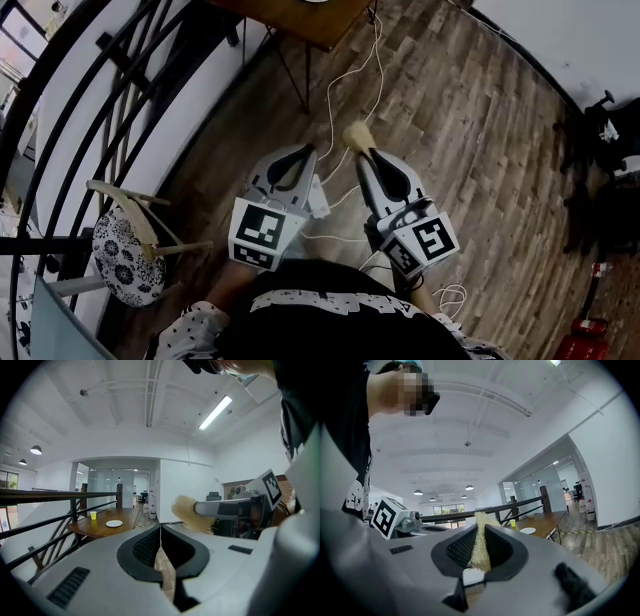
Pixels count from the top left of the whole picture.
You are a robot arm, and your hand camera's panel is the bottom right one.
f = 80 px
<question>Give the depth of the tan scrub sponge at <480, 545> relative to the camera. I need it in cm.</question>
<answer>9.6cm</answer>
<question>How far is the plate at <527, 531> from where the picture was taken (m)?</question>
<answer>0.597m</answer>
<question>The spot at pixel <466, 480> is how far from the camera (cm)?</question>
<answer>562.1cm</answer>
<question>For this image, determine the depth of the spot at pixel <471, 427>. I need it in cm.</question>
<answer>215.6cm</answer>
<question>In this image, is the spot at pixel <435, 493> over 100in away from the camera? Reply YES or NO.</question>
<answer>YES</answer>
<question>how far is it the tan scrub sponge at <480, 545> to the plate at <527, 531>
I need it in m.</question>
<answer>0.736m</answer>
